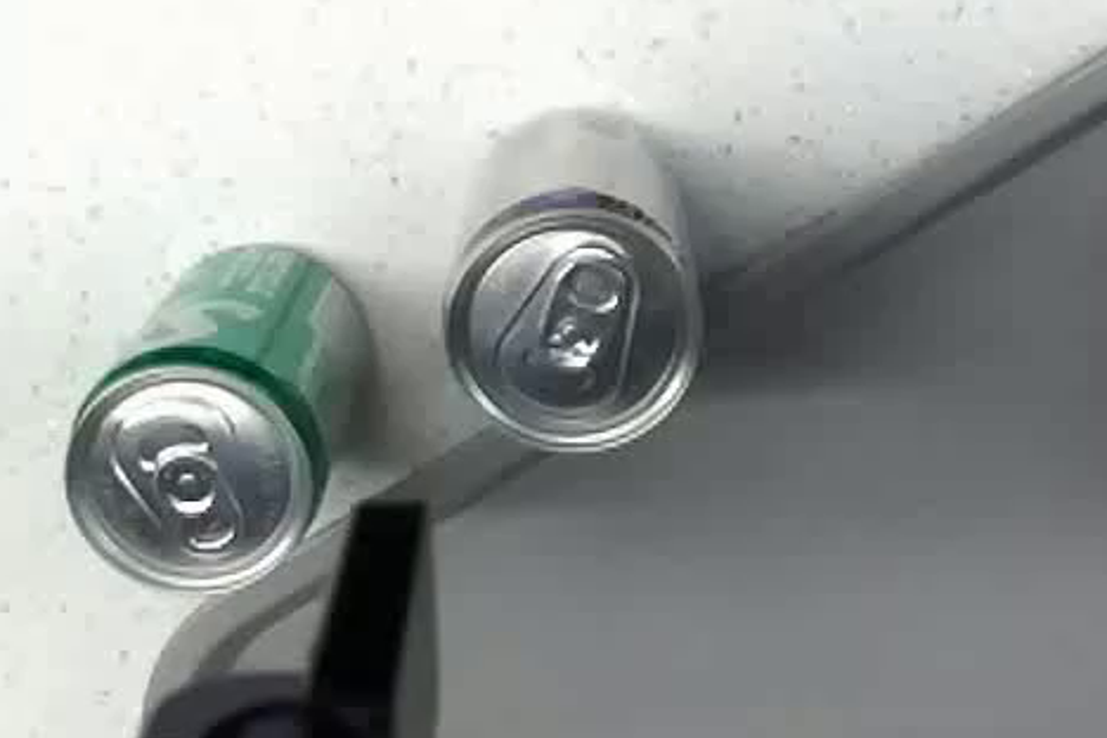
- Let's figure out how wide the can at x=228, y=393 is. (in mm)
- Roughly 50 millimetres.
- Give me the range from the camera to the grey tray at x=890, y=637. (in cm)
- The camera is 50.1 centimetres from the grey tray at x=890, y=637.
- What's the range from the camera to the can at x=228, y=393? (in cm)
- 37.1 centimetres.
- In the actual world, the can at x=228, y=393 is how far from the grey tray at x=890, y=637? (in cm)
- About 22.3 centimetres.
